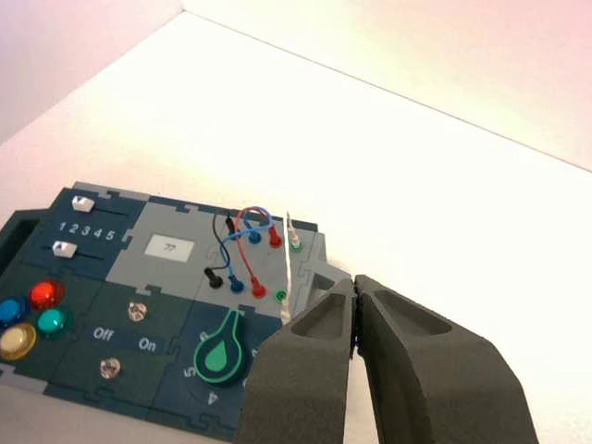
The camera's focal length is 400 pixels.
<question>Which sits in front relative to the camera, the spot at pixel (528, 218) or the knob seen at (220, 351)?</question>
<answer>knob seen at (220, 351)</answer>
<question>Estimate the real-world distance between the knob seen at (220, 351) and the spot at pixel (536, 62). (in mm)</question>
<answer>479</answer>
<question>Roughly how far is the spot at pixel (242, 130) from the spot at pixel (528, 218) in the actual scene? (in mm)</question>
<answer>424</answer>
